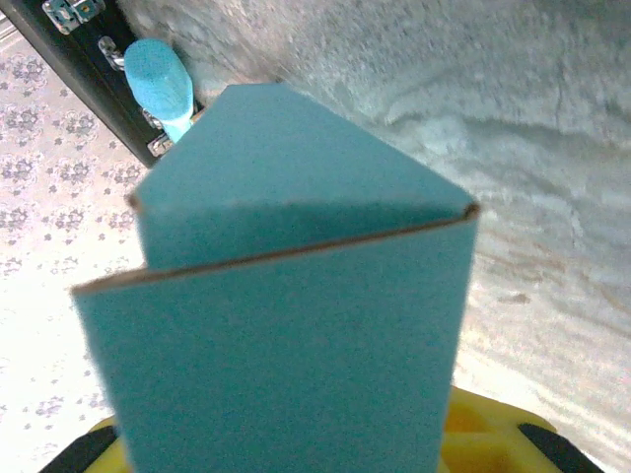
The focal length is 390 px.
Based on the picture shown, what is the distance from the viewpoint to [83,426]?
0.727 meters

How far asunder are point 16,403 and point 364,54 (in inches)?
34.05

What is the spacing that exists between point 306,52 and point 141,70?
161 millimetres

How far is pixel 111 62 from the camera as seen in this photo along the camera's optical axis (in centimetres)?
33.9

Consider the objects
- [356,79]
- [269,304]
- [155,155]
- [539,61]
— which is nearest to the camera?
[269,304]

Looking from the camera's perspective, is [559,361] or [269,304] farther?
[559,361]

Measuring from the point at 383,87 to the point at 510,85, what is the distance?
5.1cm

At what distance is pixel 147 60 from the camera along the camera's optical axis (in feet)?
0.878

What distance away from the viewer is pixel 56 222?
0.692m

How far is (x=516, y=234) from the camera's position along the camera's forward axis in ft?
0.477

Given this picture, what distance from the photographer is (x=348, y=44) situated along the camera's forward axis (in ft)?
0.459

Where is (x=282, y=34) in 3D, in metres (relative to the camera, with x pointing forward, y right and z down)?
(0.167, -0.015, -0.088)

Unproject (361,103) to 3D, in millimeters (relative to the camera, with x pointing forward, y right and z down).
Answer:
(161, 19, -56)

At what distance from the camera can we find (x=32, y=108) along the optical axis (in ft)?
2.189

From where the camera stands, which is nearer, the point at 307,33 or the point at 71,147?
the point at 307,33

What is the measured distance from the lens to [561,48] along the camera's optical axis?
0.086m

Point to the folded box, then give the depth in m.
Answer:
(287, 326), 0.046 m

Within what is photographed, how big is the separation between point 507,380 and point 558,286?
0.150 meters
